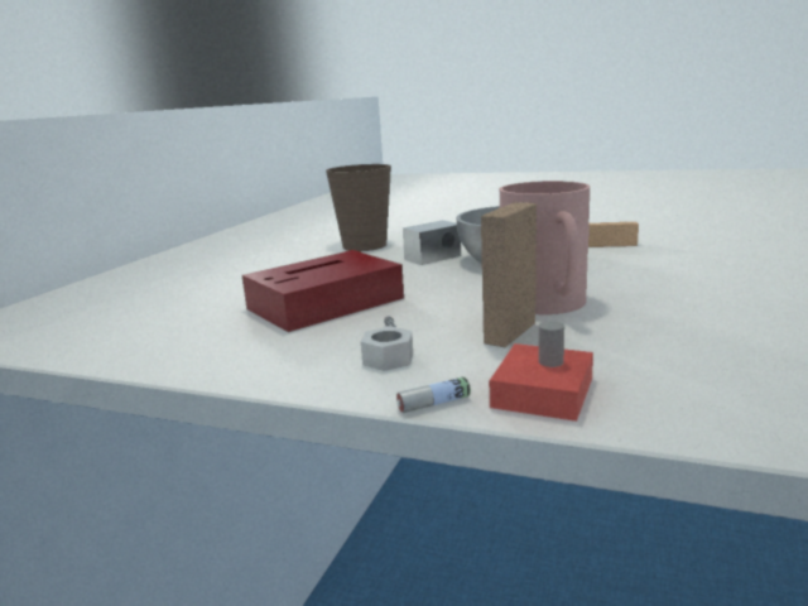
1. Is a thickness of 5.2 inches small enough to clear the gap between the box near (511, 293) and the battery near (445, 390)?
no
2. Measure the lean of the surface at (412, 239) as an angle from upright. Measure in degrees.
~0°
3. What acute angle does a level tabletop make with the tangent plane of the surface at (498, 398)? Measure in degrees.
~90°
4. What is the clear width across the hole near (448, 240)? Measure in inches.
~0.8 inches
